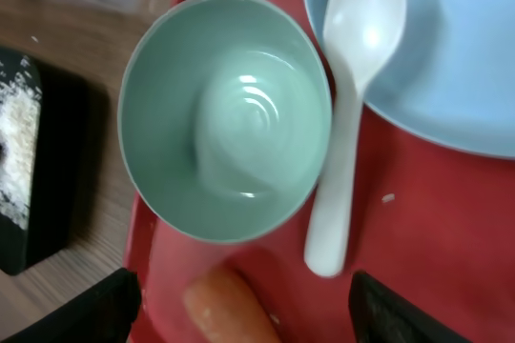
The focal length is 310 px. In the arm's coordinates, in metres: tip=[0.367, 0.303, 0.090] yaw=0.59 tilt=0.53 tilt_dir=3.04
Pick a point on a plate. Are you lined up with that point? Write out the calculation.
Plate: at (473, 66)
Going straight down, the gripper lands at: (308, 215)
Gap right in the picture ≈ 0.074 m
Gap up in the picture ≈ 0.078 m
Picture right, in the arm's axes = (cos(yaw), sin(yaw)) = (cos(0.59), sin(0.59)) = (0.831, 0.556)
Picture up, in the arm's axes = (-sin(yaw), cos(yaw)) = (-0.556, 0.831)
Move = gap right * picture right + gap up * picture up = 0.074 * (0.831, 0.556) + 0.078 * (-0.556, 0.831) = (0.018, 0.106) m
Target = tip + move = (0.367, 0.303) + (0.018, 0.106) = (0.385, 0.409) m
Distance to move = sqrt(0.018^2 + 0.106^2) = 0.108 m
Lined up (within 0.02 m)? 0.108 >= 0.02, so no
